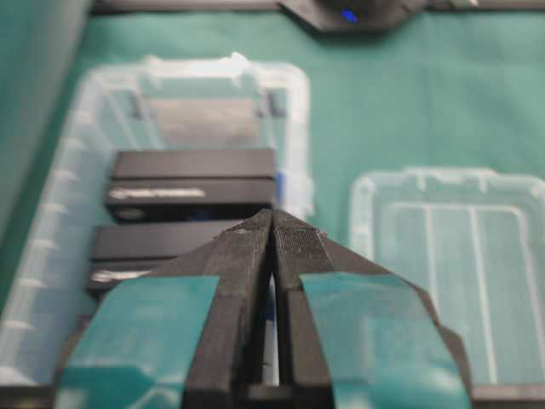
> What depth does the camera see the small blue light at <348, 14> at in centimeters?
68.4cm
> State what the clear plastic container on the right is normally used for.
It is normally used for storing or carrying things.
> I need the actual distance from the spot at <337, 37> to the small blue light at <348, 14>, not the on-screen one. (in centimeters)
3.2cm
> How long would a straight line from the spot at <183, 230> to the spot at <331, 29> be in centimeters?
37.8cm
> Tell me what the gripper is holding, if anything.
The gripper does not appear to be holding anything, and its fingertips are close together.
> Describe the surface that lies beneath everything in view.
It is a green surface that looks like cloth or a mat.
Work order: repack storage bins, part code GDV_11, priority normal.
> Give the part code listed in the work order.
The part code listed is GDV_11.
